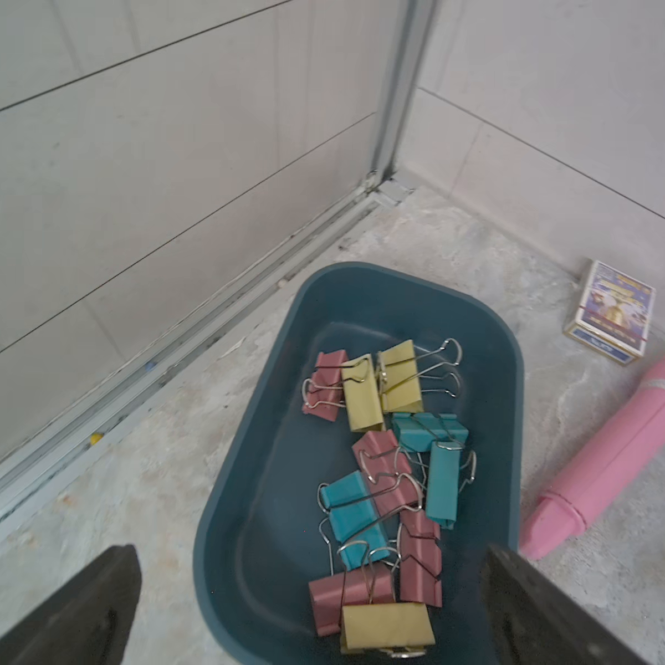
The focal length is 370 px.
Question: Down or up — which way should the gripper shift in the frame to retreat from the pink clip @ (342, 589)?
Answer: up

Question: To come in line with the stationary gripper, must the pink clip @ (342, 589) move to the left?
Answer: yep

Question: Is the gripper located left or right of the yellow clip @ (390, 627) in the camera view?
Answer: left

